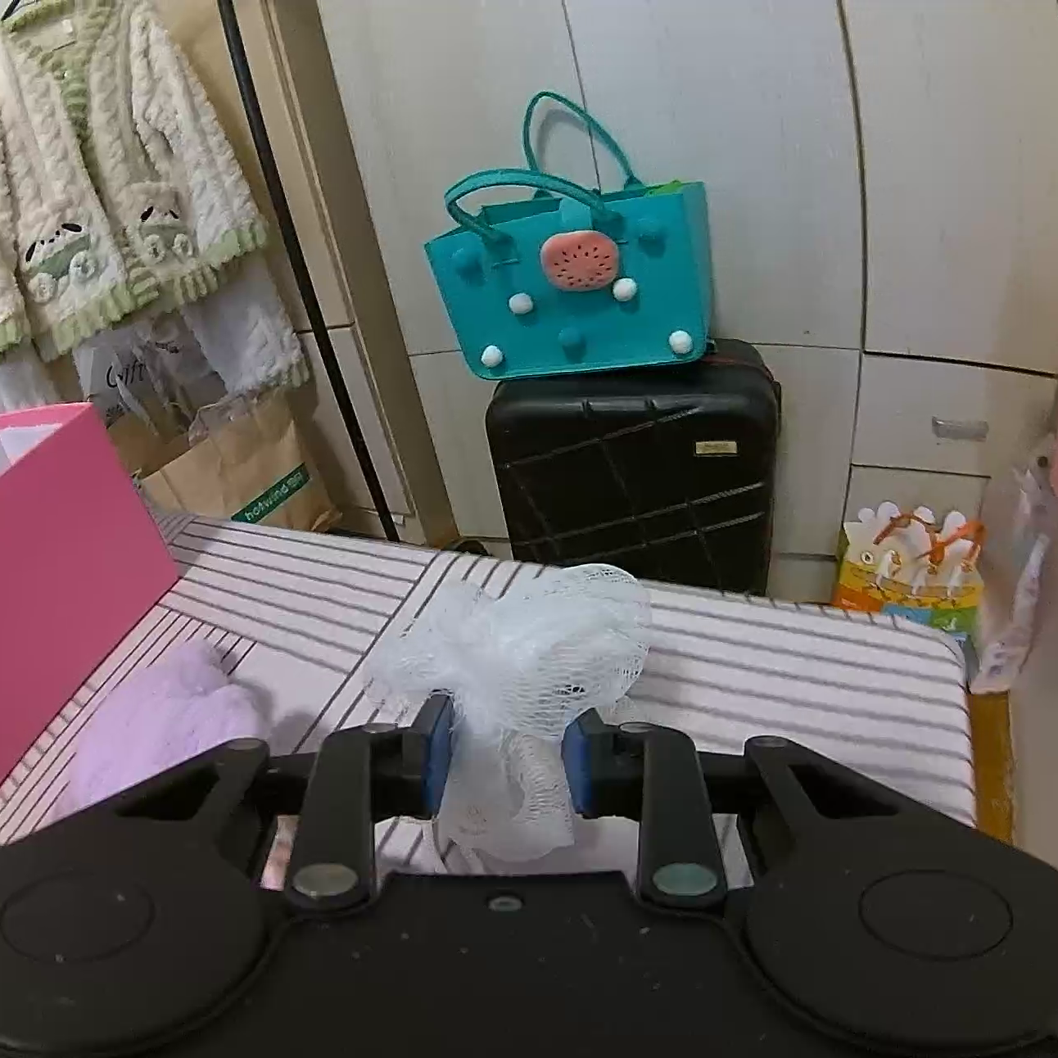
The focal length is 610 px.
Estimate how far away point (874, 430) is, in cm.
78.0
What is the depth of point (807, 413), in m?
0.809
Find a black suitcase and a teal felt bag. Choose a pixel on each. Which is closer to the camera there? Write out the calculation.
Black suitcase: at (636, 467), depth ≈ 70.0 cm
Teal felt bag: at (579, 279), depth ≈ 60.1 cm
Depths: 60.1 < 70.0
Closer to the camera: teal felt bag
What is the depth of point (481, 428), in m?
1.011
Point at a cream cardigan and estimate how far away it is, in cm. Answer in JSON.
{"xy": [79, 189], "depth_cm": 63.6}
